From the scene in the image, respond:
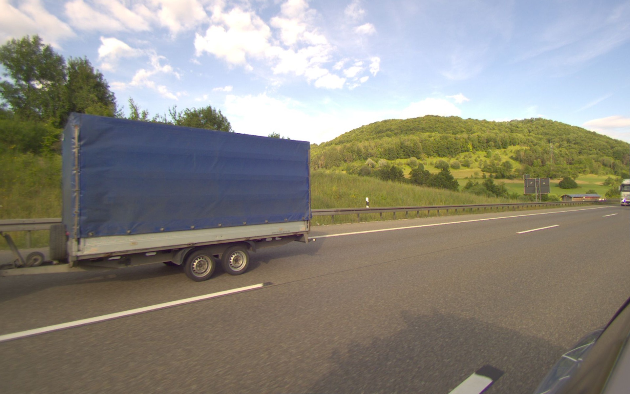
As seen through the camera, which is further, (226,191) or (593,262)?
(593,262)

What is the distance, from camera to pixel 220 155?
565 centimetres

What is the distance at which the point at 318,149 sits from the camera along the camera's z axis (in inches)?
282

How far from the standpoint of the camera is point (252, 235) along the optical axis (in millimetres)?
6097

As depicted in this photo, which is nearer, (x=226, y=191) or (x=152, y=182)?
(x=152, y=182)

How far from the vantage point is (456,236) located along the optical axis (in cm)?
1111

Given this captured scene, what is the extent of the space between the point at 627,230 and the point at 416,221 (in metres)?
8.33

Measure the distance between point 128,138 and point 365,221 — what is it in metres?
13.3

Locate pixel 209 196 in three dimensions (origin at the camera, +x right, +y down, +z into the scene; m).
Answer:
(-1.72, 0.05, 5.53)

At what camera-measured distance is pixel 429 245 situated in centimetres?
921

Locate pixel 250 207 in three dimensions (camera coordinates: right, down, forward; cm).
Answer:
(-113, 26, 605)

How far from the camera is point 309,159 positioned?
7014 millimetres

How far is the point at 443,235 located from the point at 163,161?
9727mm

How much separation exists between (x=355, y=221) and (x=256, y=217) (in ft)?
38.4

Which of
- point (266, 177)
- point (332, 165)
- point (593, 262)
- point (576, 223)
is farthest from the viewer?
point (332, 165)

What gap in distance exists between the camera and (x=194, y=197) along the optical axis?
5382 millimetres

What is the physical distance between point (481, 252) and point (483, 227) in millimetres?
6892

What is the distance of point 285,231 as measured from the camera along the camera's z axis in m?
6.58

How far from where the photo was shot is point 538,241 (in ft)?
33.1

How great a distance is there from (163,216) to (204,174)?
36.1 inches

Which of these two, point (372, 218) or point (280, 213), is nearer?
point (280, 213)

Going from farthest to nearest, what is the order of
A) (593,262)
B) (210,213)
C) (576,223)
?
1. (576,223)
2. (593,262)
3. (210,213)

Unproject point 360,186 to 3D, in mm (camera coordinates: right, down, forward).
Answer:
(4107, -563, 27197)
